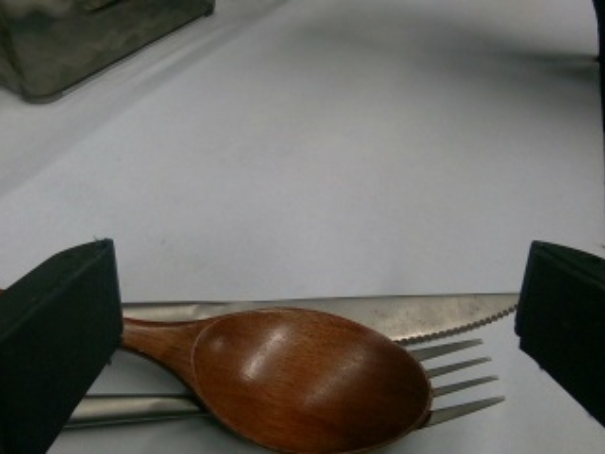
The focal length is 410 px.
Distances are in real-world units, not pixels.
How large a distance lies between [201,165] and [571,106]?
246 millimetres

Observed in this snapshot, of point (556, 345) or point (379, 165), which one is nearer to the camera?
point (556, 345)

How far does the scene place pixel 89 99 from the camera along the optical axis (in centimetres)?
20.0

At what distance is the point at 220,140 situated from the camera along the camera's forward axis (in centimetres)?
19.6

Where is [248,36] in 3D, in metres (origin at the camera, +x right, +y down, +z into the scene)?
(-0.036, -0.124, 0.266)

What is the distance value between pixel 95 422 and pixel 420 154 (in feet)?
0.603

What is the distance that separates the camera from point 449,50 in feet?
0.994

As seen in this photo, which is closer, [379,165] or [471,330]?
[471,330]

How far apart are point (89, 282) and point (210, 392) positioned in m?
0.051

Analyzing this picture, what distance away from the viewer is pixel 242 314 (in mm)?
123

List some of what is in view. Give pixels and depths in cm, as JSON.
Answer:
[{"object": "wooden spoon", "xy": [307, 377], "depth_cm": 11.5}]

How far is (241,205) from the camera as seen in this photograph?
172 millimetres

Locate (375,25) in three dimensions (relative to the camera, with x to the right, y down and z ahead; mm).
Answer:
(54, -151, 310)

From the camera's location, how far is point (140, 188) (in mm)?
168

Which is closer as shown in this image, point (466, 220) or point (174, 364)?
point (174, 364)

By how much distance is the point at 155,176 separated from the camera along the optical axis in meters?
0.174

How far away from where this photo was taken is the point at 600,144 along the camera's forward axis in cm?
25.2

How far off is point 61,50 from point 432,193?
18.6 cm
